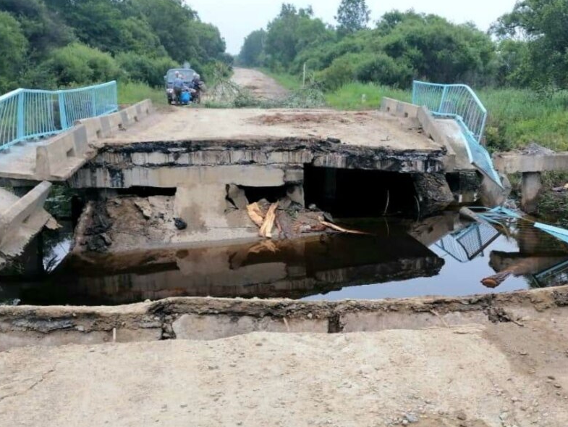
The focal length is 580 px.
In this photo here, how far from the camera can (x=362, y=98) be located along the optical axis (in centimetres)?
1985

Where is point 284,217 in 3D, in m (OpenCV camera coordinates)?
(0.02, 0.06, 10.51)

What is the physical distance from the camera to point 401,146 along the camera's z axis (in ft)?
36.1

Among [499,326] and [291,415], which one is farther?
[499,326]

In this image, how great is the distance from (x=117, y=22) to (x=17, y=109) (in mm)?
31123

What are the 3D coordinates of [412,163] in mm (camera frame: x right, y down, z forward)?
(2353, -911, 10612)

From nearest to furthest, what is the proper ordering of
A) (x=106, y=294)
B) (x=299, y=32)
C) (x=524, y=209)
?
(x=106, y=294) → (x=524, y=209) → (x=299, y=32)

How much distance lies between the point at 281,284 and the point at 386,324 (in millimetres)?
4445

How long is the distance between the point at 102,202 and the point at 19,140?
166 cm

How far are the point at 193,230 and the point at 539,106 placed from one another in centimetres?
1109

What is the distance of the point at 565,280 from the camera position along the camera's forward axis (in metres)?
8.20

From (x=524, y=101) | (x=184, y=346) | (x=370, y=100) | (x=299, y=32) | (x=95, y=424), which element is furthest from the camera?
(x=299, y=32)

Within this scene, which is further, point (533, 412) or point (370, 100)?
point (370, 100)

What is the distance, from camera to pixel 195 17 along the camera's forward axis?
224ft

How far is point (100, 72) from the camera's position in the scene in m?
27.5

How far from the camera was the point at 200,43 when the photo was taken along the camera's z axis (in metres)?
61.5

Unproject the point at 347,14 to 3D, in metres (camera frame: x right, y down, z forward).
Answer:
(6.74, -20.94, 61.39)

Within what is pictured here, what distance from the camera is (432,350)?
3.58m

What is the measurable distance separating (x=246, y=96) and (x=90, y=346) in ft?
58.3

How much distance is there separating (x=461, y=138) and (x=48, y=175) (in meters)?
7.79

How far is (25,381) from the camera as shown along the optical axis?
3.26m

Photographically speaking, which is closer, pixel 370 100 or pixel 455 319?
pixel 455 319

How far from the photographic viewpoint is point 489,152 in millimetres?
12717
